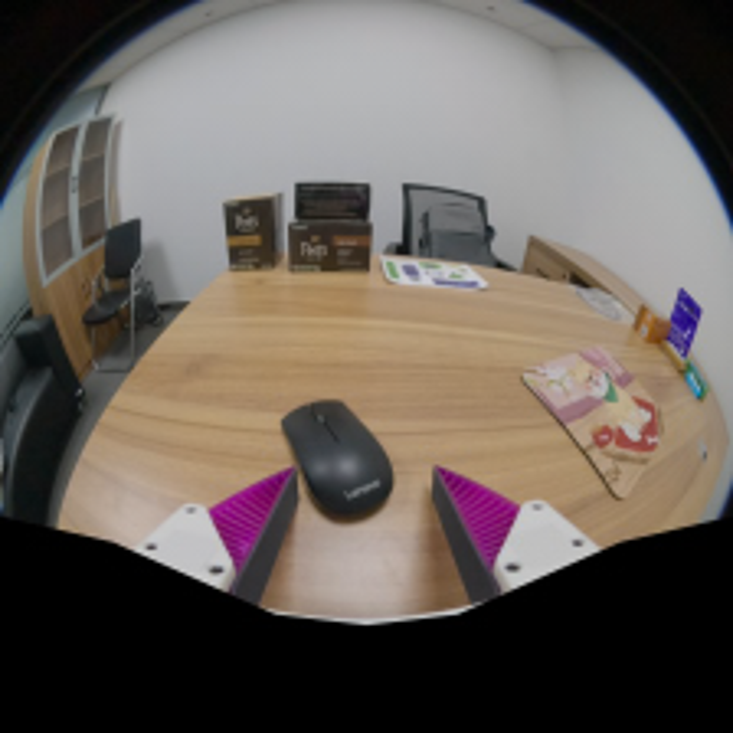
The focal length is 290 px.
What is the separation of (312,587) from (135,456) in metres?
0.190

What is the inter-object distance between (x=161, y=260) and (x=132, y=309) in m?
0.573

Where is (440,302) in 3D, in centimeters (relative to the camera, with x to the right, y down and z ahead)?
(11.5, -9.8, 43.3)

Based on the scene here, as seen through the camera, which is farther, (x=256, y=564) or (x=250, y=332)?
(x=250, y=332)

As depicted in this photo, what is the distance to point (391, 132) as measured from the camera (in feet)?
3.861

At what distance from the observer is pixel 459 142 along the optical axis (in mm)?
1187

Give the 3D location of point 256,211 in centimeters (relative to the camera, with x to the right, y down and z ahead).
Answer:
(-19.6, -27.4, 42.9)

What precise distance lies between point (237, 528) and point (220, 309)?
1.203ft

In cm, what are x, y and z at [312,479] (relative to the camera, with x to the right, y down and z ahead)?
(-3.5, 7.4, 17.4)

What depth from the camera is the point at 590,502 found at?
17.3cm

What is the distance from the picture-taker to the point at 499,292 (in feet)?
1.614

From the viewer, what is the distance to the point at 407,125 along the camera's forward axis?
1.146 metres

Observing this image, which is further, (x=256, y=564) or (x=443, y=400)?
(x=443, y=400)

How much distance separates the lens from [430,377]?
295 mm

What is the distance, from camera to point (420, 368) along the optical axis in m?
0.306

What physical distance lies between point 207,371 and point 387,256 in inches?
17.49

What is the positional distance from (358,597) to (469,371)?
0.826ft

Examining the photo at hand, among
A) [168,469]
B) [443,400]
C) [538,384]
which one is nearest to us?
[168,469]

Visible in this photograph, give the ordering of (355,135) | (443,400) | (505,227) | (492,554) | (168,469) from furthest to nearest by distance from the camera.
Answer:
(505,227) > (355,135) > (443,400) > (168,469) > (492,554)

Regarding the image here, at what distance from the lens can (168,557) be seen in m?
0.056

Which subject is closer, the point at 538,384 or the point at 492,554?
the point at 492,554

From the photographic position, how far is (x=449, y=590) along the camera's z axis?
0.439 feet

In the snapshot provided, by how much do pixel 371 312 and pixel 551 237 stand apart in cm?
181.9
